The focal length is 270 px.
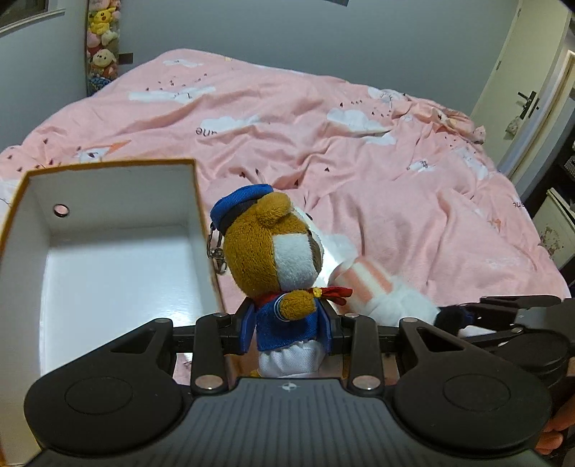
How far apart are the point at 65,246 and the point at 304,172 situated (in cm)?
41.6

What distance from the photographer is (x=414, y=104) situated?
3.125ft

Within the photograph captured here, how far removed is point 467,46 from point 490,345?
2508mm

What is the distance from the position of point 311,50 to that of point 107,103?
5.247 feet

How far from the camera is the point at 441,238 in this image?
0.978ft

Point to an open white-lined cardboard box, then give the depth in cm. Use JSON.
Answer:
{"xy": [107, 251], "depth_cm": 29.2}

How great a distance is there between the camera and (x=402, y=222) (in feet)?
1.086

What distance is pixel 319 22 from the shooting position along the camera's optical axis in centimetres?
139.6

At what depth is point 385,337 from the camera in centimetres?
8.9

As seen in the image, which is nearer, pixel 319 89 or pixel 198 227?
pixel 198 227

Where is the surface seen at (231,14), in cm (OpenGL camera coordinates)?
(-38.0, 151.6, -130.2)

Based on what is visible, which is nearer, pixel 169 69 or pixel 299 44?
pixel 169 69

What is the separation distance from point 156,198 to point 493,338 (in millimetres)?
358

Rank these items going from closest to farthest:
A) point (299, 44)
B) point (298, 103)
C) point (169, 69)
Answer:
point (298, 103) < point (169, 69) < point (299, 44)

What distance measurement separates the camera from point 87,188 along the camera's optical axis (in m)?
0.247

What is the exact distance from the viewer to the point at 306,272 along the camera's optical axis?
124 millimetres

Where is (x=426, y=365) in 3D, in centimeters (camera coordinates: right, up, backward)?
(3.8, -3.5, -6.1)

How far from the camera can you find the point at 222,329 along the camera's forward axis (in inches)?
3.85
